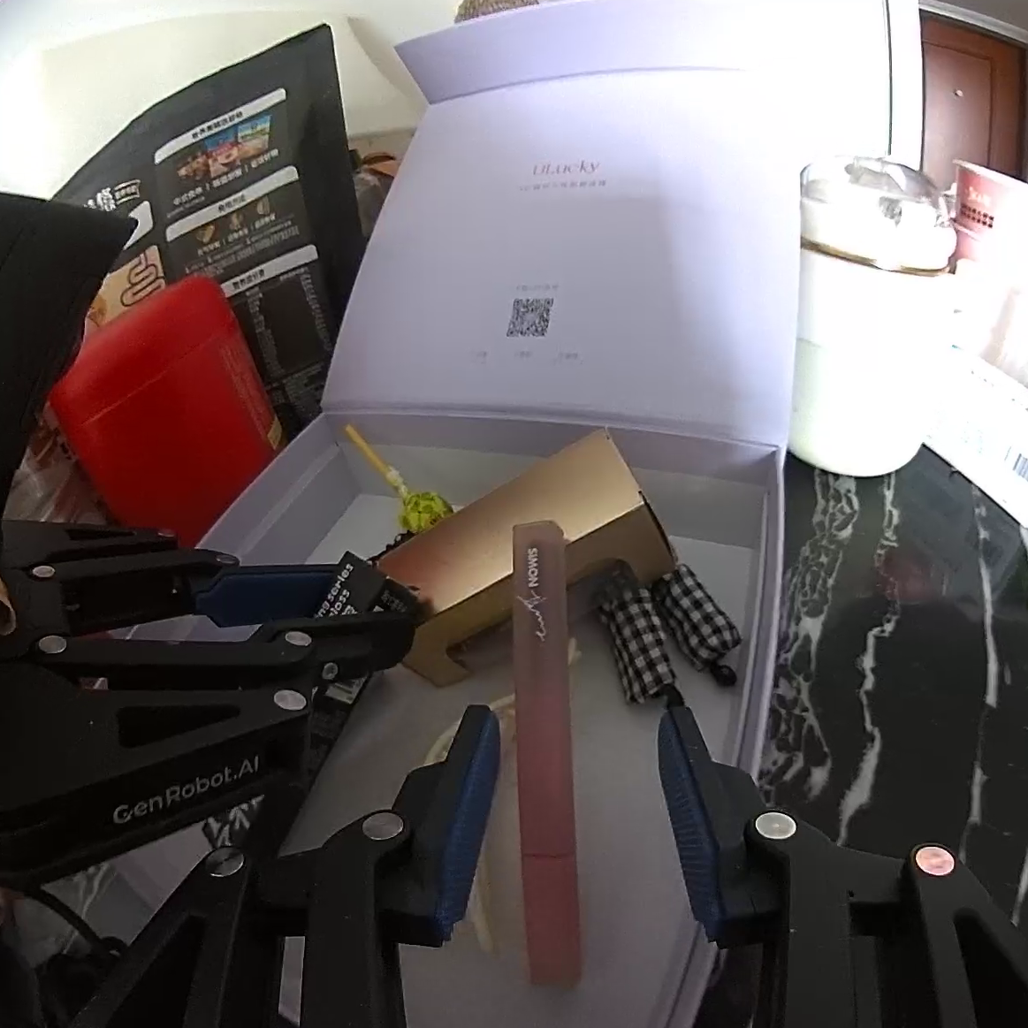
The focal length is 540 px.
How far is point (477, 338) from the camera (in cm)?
22.2
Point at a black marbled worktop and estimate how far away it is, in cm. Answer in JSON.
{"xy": [988, 682], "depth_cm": 17.5}
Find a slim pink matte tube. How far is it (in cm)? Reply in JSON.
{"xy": [544, 727], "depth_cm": 13.8}
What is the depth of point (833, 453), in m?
0.253
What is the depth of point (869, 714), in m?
0.176
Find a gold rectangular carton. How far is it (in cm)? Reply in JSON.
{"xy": [560, 491], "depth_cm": 17.3}
